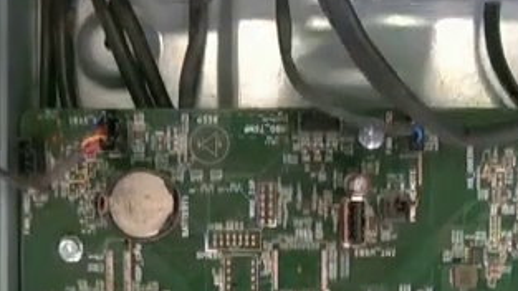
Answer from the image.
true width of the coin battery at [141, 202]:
2.2 cm
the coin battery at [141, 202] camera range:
20.0 cm
